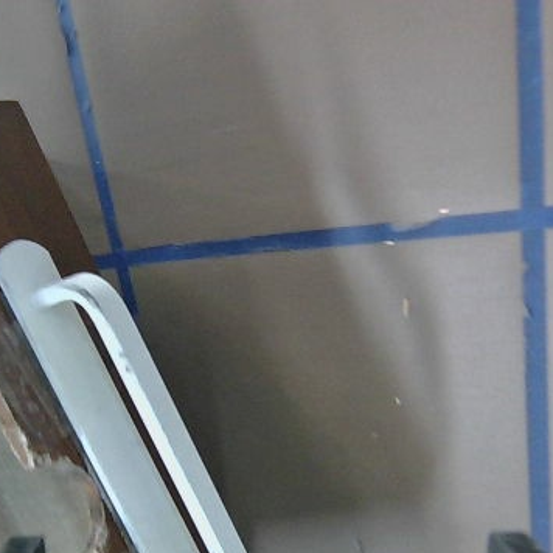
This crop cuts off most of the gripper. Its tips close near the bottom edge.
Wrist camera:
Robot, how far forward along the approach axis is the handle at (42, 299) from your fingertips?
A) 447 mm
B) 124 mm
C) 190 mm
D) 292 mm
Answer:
B
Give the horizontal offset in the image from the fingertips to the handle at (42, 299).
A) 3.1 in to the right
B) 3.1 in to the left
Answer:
B
